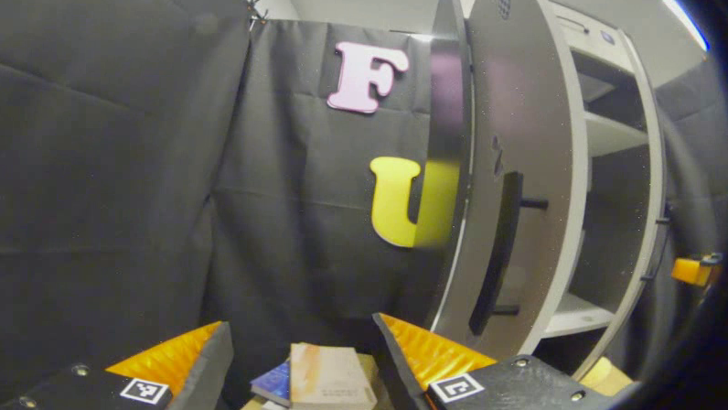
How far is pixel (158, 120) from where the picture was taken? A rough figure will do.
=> 587 mm
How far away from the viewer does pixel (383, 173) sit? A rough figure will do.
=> 929 mm
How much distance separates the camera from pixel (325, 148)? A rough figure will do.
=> 920 mm
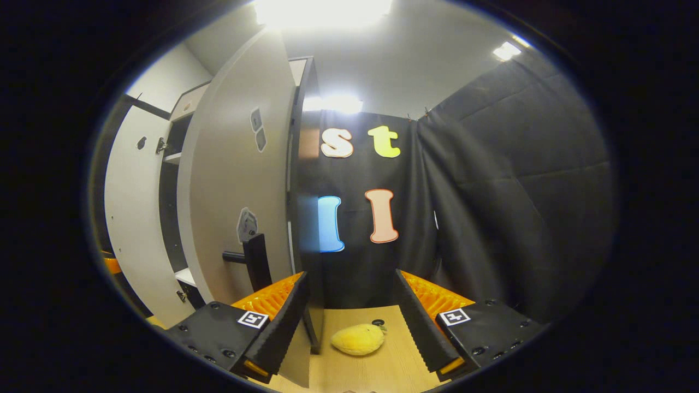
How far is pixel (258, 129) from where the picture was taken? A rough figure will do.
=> 176 mm
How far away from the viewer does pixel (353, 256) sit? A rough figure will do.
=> 837 mm
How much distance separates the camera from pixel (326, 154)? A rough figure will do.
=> 893 mm
